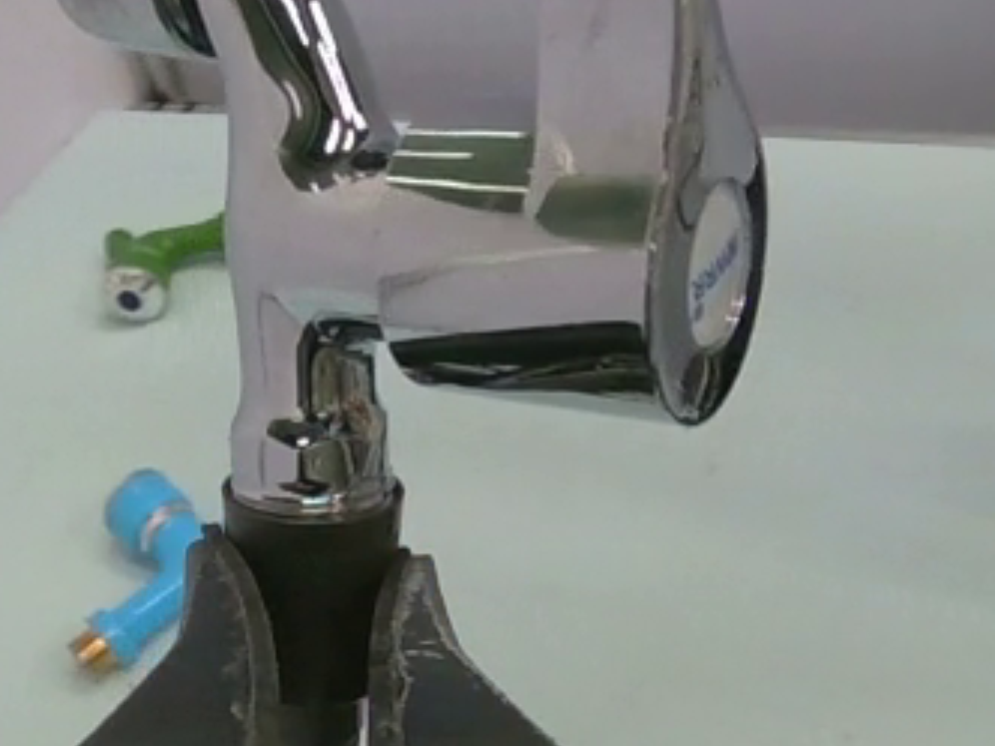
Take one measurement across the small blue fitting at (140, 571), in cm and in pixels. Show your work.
True size ≈ 9.4 cm
Edge pixels: (118, 665), (163, 475)
Size in the image = √((163 - 118)² + (665 - 475)²) = 195 px
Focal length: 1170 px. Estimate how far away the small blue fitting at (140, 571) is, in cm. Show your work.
Distance from the camera = focal length × true size / size in the image = 1170 × 9.4 / 195 = 56.4 cm
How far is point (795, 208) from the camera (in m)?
0.65
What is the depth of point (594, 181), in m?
0.11
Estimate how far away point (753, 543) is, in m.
0.50
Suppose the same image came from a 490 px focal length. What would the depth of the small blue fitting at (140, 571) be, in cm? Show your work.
Distance from the camera = focal length × true size / size in the image = 490 × 9.4 / 195 = 23.6 cm
